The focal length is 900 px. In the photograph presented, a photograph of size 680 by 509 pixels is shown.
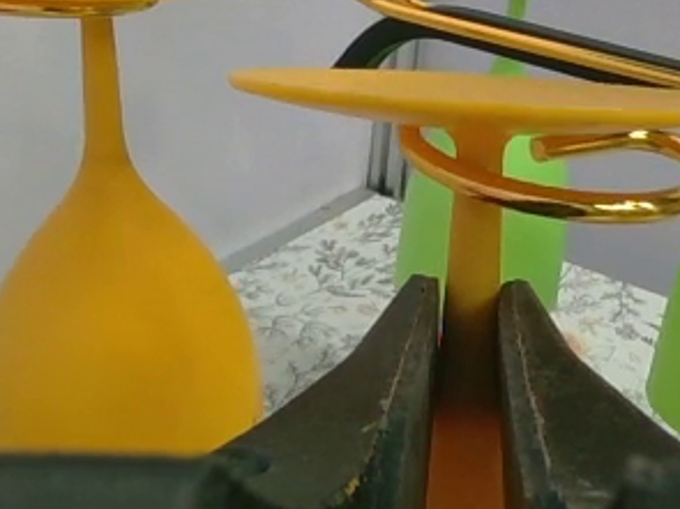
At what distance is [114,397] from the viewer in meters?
0.24

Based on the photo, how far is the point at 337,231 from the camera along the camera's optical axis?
73.8 centimetres

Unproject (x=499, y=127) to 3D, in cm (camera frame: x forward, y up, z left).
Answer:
(12.7, 1.8, -2.3)

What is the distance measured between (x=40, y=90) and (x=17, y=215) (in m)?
0.07

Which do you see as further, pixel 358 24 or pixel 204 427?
pixel 358 24

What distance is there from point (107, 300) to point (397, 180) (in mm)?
625

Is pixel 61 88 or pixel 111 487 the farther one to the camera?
pixel 61 88

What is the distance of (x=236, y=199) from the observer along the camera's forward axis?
0.71 m

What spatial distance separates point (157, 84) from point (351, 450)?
1.800 feet

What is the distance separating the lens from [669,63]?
230mm

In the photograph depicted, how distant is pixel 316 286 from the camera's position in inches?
26.06

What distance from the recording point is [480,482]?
5.01 inches

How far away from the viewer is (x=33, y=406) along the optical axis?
24.3 cm

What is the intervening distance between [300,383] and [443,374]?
0.44 m

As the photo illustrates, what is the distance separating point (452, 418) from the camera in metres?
0.13

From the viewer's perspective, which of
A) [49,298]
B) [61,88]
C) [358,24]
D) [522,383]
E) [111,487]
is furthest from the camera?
[358,24]

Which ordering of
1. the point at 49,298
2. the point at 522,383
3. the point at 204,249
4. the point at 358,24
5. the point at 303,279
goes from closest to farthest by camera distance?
the point at 522,383 < the point at 49,298 < the point at 204,249 < the point at 303,279 < the point at 358,24

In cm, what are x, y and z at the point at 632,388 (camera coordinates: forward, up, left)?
(56.5, -8.7, -18.8)

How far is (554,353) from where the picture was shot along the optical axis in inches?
4.23

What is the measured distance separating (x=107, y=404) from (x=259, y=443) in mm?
164

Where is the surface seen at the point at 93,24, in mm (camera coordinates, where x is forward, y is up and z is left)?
(227, 57, 60)

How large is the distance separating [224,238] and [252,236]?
3.4 centimetres
